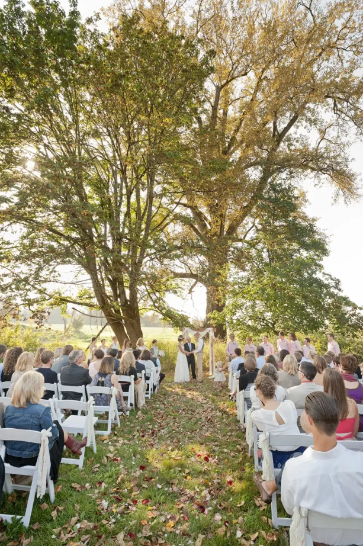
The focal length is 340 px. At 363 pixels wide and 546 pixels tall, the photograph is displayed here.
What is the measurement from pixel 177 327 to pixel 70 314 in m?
6.04

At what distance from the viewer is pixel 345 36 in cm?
1844

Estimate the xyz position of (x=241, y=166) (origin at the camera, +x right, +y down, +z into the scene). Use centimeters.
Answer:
(323, -572, 1812)

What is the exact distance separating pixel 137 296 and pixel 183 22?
14391 millimetres

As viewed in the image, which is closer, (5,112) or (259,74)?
(5,112)

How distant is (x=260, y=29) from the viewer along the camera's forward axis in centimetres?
1762

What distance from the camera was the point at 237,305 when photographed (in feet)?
57.0

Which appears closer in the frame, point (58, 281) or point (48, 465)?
point (48, 465)

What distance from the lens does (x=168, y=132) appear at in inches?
524

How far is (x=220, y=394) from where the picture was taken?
11492 mm

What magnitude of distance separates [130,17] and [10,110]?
5770 millimetres

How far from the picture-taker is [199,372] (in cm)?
1480

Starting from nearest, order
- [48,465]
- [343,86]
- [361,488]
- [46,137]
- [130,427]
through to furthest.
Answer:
1. [361,488]
2. [48,465]
3. [130,427]
4. [46,137]
5. [343,86]

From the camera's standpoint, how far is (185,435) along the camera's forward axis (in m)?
7.15

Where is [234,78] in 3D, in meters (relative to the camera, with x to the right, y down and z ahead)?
(3.05, -11.25, 19.61)

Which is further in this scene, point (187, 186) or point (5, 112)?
point (187, 186)

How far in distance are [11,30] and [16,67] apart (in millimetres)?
1294

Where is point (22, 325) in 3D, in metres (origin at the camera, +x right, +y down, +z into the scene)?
(-8.17, 2.70, 17.45)

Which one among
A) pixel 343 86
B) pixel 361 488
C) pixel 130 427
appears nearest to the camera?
pixel 361 488

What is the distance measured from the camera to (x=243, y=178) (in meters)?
17.3

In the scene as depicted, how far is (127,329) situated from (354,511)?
46.7 ft

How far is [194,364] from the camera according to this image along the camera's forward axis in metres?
14.4

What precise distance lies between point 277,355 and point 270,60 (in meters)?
15.5
